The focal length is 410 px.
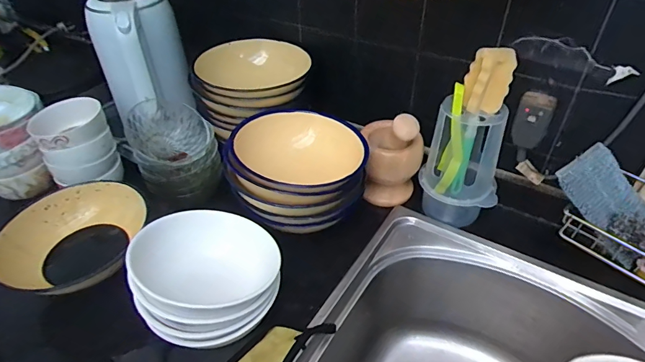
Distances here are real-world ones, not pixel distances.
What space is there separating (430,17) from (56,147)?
0.570 meters

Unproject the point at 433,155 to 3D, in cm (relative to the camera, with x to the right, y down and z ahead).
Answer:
(16.1, -3.7, 59.9)

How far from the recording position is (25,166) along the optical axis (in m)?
0.646

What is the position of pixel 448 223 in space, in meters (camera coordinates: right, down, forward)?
(0.199, 0.067, 0.651)

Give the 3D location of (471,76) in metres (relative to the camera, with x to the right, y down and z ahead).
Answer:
(0.191, -0.134, 0.526)

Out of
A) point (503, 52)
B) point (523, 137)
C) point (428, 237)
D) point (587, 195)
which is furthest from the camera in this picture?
point (428, 237)

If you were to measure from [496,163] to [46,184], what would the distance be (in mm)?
704

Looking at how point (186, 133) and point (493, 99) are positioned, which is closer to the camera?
point (493, 99)

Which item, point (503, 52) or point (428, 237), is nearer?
point (503, 52)

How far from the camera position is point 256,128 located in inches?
23.83

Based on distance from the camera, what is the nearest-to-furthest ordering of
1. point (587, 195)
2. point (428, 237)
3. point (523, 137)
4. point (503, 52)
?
point (587, 195)
point (503, 52)
point (523, 137)
point (428, 237)

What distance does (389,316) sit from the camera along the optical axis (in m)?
0.666

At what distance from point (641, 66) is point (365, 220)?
41.1 centimetres

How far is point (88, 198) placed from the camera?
0.615m

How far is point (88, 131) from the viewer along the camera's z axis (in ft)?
2.033

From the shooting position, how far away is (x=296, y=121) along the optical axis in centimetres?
62.5

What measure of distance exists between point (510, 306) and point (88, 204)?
0.657 m

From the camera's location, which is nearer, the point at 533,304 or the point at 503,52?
the point at 503,52

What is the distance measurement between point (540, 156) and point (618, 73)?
0.476 ft

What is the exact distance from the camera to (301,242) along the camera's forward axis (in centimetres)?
65.1

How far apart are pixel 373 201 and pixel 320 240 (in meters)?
0.106

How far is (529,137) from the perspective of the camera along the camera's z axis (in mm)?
562

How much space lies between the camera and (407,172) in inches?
25.35
